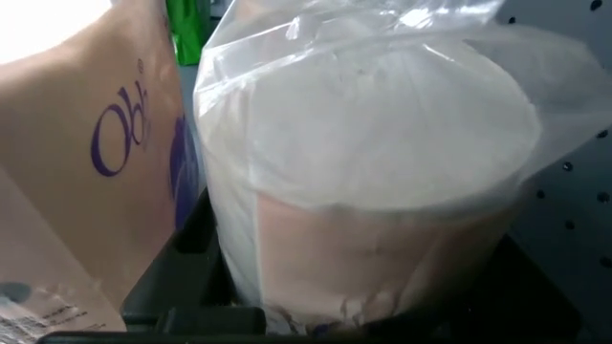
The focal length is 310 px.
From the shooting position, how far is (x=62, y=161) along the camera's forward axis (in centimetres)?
7.8

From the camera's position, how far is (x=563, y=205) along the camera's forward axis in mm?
196

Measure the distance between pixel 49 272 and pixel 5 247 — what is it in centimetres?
1.5

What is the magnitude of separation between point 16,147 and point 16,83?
0.014 metres

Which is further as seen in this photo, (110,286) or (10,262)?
(110,286)

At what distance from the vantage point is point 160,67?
122 millimetres

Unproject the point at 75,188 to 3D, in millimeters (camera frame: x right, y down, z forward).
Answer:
(-63, 4, 84)

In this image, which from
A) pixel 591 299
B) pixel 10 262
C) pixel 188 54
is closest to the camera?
pixel 10 262

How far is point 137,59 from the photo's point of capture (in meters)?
0.101

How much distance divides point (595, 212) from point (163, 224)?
23.0 cm

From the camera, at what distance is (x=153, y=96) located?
0.381 ft

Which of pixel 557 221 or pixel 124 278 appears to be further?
pixel 557 221

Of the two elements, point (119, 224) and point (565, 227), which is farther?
point (565, 227)

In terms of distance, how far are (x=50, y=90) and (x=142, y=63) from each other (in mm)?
40

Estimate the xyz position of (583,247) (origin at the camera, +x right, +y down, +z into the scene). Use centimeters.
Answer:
(16.1, 4.4, 18.4)

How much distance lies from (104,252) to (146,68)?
0.209 ft

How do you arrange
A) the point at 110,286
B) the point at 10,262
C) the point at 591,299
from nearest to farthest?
the point at 10,262, the point at 110,286, the point at 591,299

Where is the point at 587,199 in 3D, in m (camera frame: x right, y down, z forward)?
(0.163, 0.015, 0.184)

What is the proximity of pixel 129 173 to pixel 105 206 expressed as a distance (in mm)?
13

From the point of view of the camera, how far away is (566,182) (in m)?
0.194

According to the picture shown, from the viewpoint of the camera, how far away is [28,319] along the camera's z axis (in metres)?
0.099

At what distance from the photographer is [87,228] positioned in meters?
0.092

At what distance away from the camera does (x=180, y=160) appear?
0.149m
